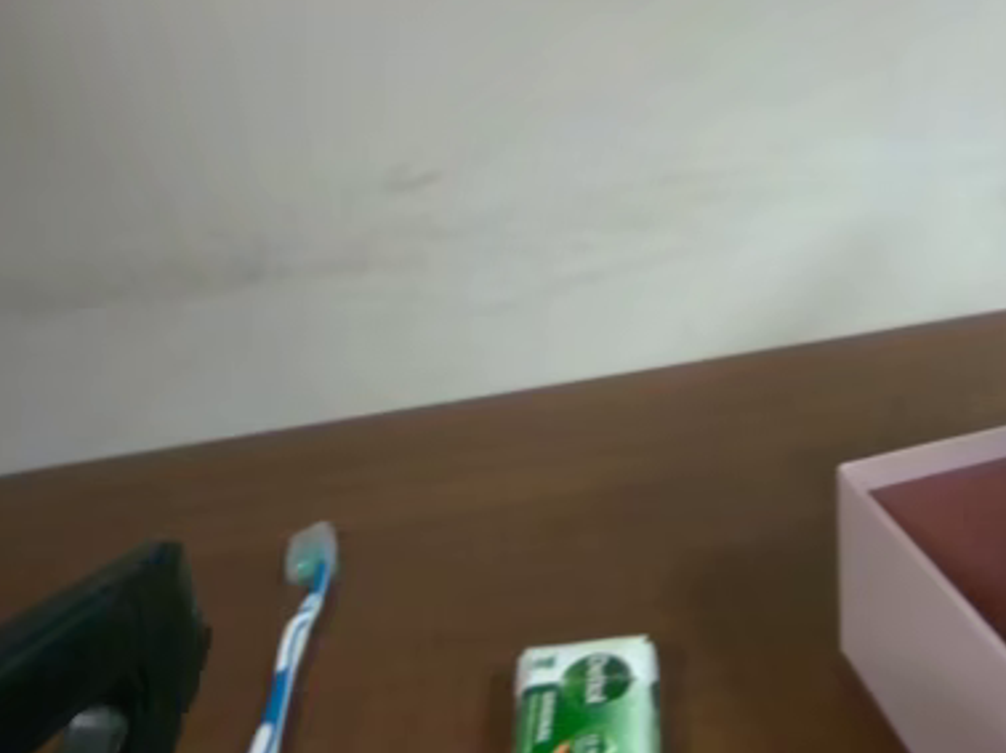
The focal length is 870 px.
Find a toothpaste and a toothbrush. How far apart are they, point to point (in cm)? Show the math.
Toothpaste: pixel (584, 679), depth ≈ 33.5 cm
Toothbrush: pixel (312, 552), depth ≈ 46.3 cm
Offset in the image plane ≈ 15.2 cm
Depth offset = 46.3 − 33.5 = 12.8 cm
Distance = √(offset in the image plane² + depth offset²) = √(15.2² + 12.8²) = 19.9 cm
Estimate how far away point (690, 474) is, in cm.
52.1
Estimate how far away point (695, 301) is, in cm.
65.8
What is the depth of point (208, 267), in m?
0.60
